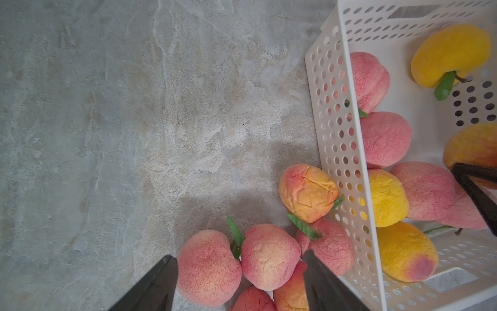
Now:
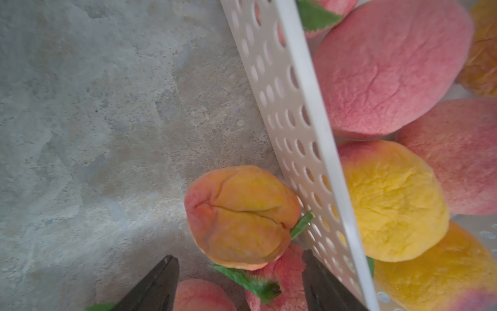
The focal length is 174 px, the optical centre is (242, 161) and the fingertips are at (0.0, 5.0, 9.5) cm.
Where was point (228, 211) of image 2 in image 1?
[309, 180]
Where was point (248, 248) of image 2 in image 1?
[317, 199]
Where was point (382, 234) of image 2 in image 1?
[379, 206]
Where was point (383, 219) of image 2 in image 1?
[380, 197]
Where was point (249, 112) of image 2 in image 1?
[311, 144]
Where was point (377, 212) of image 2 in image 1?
[377, 194]
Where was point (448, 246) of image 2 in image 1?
[409, 233]
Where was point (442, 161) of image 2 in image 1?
[408, 186]
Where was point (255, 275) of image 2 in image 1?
[309, 225]
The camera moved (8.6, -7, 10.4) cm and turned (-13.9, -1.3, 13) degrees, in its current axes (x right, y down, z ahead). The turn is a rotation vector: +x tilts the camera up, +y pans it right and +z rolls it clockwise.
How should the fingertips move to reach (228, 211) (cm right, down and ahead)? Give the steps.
In image 1: (309, 180)
Lens distortion: small
Corrected for the turn = (309, 180) rotated by (13.9, 1.3, -13) degrees = (312, 121)
Shift in y = 121 - 211 = -90 px
Pixels from centre = 121 - 161 = -40 px
Depth = (focal length * move down - pixels from centre * move ahead) / shift = (174 * (-7) - (-40) * 10.4) / (-90) = (-1218 - (-416)) / (-90) = -802 / (-90) = 8.9 cm
Right of the camera ≈ -0.7 cm
Down from the camera ≈ 2.4 cm
From the fingertips = (right, down, depth) - fingertips = (-0.7, 2.4, 8.9) - (0.0, 5.0, 9.5) = (-0.7, -2.6, -0.6) cm
Would closing now pinch that exact spot? no
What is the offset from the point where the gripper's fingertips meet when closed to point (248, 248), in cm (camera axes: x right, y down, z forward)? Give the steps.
In image 1: (317, 199)
Lens distortion: small
Corrected for the turn = (317, 199) rotated by (13.9, 1.3, -13) degrees = (323, 139)
Shift in y = 139 - 248 = -109 px
Pixels from centre = 139 - 161 = -22 px
Depth = (focal length * move down - pixels from centre * move ahead) / shift = (174 * (-7) - (-22) * 10.4) / (-109) = (-1218 - (-228.8)) / (-109) = -989.2 / (-109) = 9.1 cm
Right of the camera ≈ 0.3 cm
Down from the camera ≈ 4.3 cm
From the fingertips = (right, down, depth) - fingertips = (0.3, 4.3, 9.1) - (0.0, 5.0, 9.5) = (0.3, -0.7, -0.4) cm
Would closing now pinch that exact spot? yes
